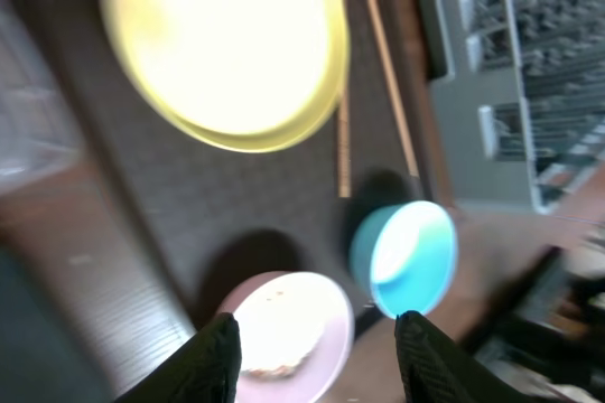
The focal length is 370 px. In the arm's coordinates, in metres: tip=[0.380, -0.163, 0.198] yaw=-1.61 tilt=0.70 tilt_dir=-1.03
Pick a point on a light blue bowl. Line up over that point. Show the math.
Light blue bowl: at (405, 245)
Where the gripper would land: (149, 223)
Offset right in the image: about 0.259 m
Offset up in the image: about -0.043 m
Image right, in the arm's axes = (cos(yaw), sin(yaw)) = (cos(-1.61), sin(-1.61)) = (-0.039, -0.999)
Image up, in the arm's axes = (-sin(yaw), cos(yaw)) = (0.999, -0.039)
Move = offset right * image right + offset up * image up = 0.259 * (-0.039, -0.999) + (-0.043) * (0.999, -0.039) = (-0.053, -0.257) m
Target = tip + move = (0.380, -0.163) + (-0.053, -0.257) = (0.327, -0.420) m
Distance to move = sqrt((-0.053)^2 + (-0.257)^2) = 0.262 m
Lined up already (within 0.02 m)? 0.262 >= 0.02, so no
